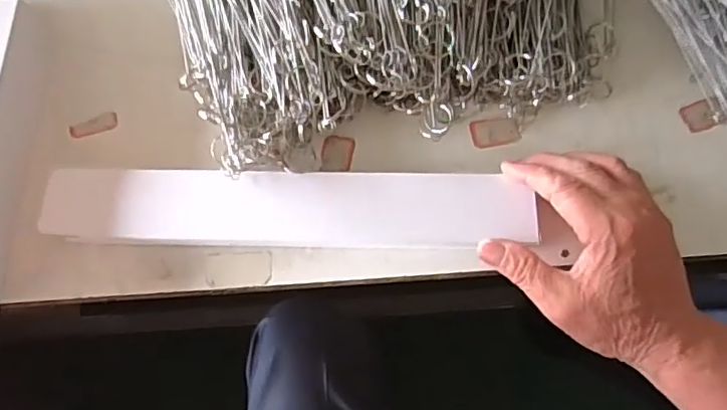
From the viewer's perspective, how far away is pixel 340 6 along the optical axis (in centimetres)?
39.8

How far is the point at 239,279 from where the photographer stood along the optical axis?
15.96 inches

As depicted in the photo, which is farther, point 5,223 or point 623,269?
point 5,223

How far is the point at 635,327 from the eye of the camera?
0.341 m

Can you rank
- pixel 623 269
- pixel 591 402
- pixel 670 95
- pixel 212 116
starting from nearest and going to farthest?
pixel 623 269 < pixel 212 116 < pixel 670 95 < pixel 591 402

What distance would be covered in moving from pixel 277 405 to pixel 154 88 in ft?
0.964

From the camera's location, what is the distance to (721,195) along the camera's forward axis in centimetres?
42.5

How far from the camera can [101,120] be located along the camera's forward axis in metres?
0.446

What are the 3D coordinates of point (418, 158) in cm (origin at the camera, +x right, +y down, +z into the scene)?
(4.0, -3.4, 42.5)

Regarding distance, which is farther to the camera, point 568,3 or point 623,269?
point 568,3

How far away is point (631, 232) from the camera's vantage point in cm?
33.7

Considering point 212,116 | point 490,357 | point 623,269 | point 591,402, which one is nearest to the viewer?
point 623,269

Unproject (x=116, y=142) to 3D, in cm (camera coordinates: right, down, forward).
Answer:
(-18.8, -4.8, 44.2)

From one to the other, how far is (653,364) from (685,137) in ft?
0.597

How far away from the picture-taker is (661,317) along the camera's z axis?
1.123ft

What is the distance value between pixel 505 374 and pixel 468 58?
0.728m

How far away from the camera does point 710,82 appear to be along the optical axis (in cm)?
41.8

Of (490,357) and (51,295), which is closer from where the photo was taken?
(51,295)

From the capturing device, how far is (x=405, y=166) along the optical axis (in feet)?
1.397

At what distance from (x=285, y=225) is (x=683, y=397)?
27.0cm

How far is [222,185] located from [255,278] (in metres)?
0.070

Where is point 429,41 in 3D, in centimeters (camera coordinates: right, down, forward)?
(4.6, -11.3, 40.1)

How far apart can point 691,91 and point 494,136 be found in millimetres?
153
